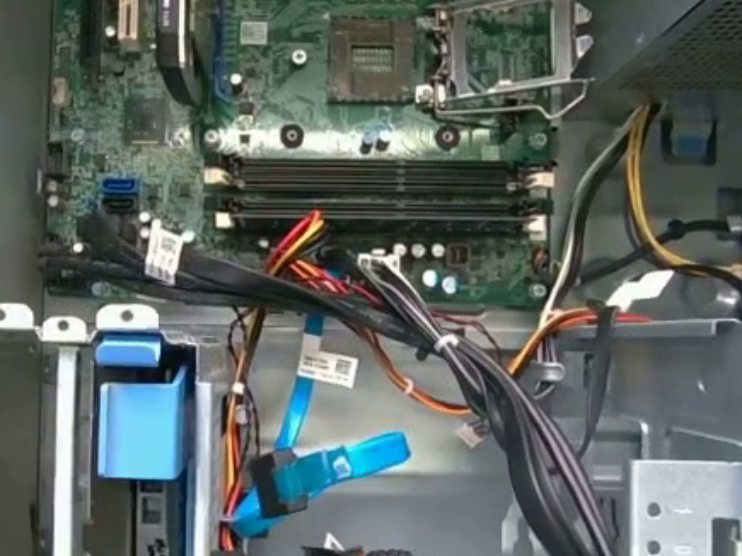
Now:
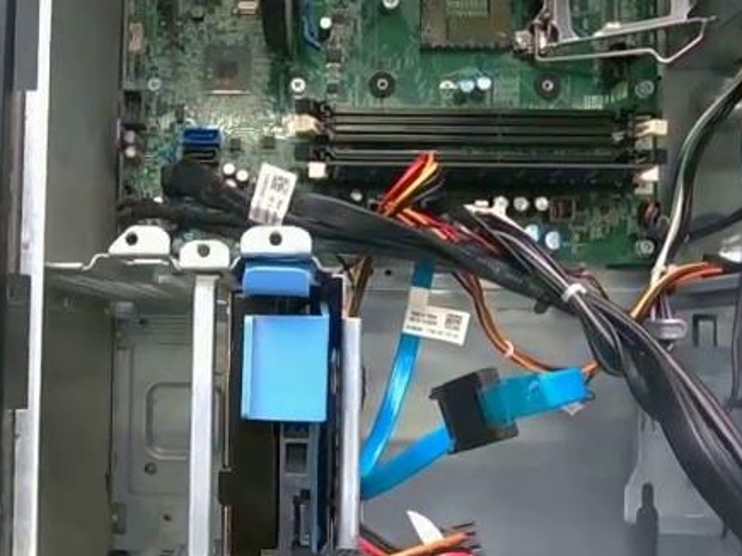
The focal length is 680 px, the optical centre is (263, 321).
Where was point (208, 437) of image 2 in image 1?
[70, 493]
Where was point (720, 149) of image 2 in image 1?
[614, 194]
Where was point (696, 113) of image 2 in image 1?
[588, 162]
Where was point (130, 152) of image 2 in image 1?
[53, 201]
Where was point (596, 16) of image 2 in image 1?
[493, 71]
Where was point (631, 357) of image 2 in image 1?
[496, 404]
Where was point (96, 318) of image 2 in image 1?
[18, 357]
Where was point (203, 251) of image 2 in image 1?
[63, 326]
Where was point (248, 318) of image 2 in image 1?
[104, 386]
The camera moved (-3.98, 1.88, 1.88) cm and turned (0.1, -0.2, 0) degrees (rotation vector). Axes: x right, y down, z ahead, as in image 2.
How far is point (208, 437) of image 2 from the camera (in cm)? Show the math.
Same point in image 1: (70, 493)
Lens distortion: small
Without the rotation = (70, 493) rotated by (-0.1, 0.2, 0) degrees = (72, 494)
Disparity in x = 72 - 208 = -136 px
Pixels from centre = 72 - 263 = -191 px
Depth = (focal length * move right - pixels from centre * move ahead) / disparity = (680 * (-3.98) - (-191) * 1.88) / (-136) = (-2706.4 - (-359.08)) / (-136) = -2347.32 / (-136) = 17.3 cm
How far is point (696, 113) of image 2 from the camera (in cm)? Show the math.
Same point in image 1: (588, 162)
Lens distortion: small
Without the rotation = (588, 162) rotated by (-0.1, 0.2, 0) degrees = (591, 163)
Disparity in x = 591 - 696 = -105 px
Pixels from centre = 591 - 263 = 328 px
Depth = (focal length * move right - pixels from centre * move ahead) / disparity = (680 * (-3.98) - 328 * 1.88) / (-105) = (-2706.4 - 616.64) / (-105) = -3323.04 / (-105) = 31.6 cm
